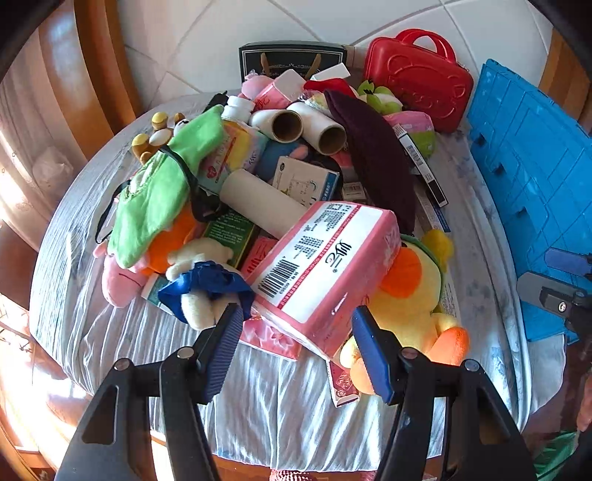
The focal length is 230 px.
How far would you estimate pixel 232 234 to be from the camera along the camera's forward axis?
243 mm

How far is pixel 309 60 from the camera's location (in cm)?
42.8

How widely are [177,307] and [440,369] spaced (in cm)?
16.4

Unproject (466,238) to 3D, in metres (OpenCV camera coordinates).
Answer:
(0.294, -0.017, 0.312)

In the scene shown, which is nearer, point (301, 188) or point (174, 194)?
point (174, 194)

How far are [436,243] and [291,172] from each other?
199 millimetres

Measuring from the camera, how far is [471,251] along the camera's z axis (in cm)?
30.0

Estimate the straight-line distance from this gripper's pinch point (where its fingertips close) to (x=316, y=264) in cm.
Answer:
3.5

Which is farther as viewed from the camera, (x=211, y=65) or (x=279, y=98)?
(x=211, y=65)

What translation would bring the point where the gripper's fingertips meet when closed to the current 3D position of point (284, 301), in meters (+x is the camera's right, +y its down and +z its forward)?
(-0.007, -0.001, 0.011)

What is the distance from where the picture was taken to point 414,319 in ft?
0.591

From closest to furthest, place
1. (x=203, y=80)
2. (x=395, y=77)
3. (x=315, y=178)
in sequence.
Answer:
(x=315, y=178) < (x=395, y=77) < (x=203, y=80)

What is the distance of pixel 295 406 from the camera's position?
0.201m

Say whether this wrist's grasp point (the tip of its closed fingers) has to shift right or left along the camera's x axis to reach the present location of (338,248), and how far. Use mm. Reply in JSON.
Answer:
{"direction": "right", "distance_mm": 29}

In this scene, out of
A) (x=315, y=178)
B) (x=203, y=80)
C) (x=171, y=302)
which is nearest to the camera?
(x=171, y=302)

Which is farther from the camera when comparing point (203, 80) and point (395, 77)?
point (203, 80)

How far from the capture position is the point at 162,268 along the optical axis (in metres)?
0.227

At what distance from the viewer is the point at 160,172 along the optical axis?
0.170m

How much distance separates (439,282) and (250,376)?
225 mm

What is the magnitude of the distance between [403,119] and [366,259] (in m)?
0.372

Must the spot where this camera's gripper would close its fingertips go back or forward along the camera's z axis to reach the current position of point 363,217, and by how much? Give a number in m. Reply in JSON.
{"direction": "forward", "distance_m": 0.033}

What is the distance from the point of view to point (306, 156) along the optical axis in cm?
26.9

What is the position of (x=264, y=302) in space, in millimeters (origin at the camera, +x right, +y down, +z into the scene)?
(-21, 36, 147)

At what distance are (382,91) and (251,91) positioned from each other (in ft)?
1.001

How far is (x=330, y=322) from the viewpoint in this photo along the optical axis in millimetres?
133

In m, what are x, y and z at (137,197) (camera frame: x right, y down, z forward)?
(-0.156, -0.050, 0.179)

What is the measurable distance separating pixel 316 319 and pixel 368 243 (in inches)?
2.38
